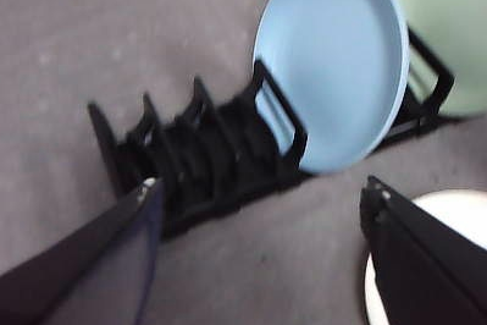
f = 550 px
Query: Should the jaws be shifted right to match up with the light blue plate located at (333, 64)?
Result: Yes.
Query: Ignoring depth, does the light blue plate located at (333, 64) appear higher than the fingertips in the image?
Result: Yes.
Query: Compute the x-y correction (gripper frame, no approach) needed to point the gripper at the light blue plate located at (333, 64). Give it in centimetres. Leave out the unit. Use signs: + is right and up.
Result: [6.9, -9.8]
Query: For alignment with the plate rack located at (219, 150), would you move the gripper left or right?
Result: left
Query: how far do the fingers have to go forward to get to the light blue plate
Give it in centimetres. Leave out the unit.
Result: 39.9
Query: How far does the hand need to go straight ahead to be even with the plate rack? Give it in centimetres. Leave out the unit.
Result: 37.9
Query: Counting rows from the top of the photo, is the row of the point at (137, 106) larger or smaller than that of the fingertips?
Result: Smaller.
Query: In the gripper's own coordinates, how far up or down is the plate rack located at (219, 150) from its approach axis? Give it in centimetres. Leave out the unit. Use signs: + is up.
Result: -18.3
